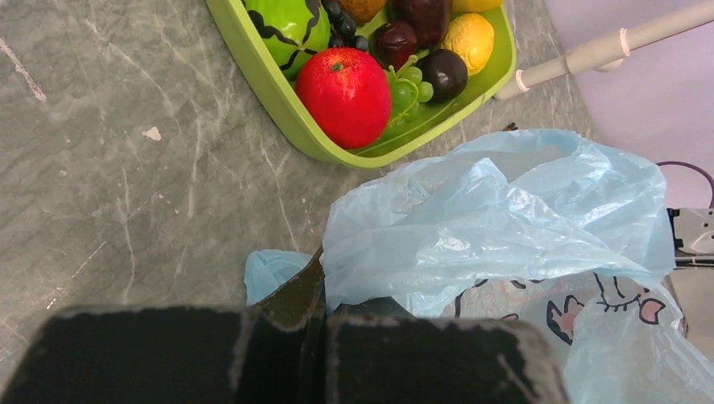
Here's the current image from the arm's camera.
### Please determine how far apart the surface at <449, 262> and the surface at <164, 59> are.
29.4 centimeters

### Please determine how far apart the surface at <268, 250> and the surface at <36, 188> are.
16.2 centimeters

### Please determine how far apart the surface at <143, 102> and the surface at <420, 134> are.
23.5 centimeters

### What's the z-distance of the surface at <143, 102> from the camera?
27.5 centimeters

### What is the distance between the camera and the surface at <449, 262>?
9.4 centimeters

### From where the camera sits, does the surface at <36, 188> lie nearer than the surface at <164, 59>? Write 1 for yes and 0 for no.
1

